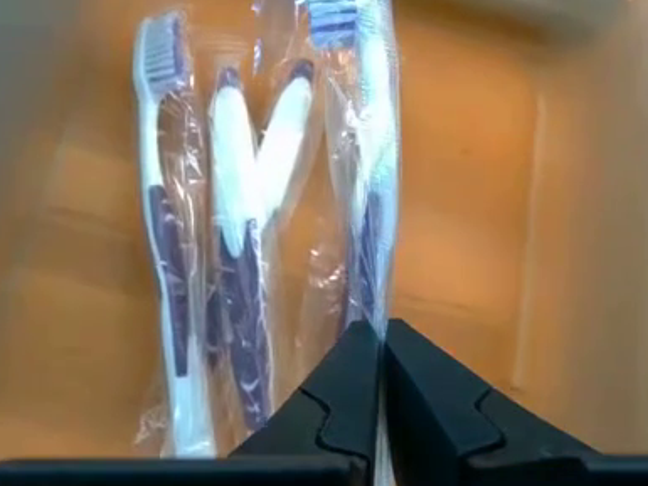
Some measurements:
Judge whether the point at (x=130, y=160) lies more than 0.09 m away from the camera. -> yes
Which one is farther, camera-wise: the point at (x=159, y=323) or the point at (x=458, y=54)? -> the point at (x=458, y=54)
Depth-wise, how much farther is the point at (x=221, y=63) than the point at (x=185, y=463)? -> approximately 0.162 m
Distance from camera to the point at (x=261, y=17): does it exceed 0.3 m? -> no
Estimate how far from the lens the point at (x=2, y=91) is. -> approximately 0.176 m
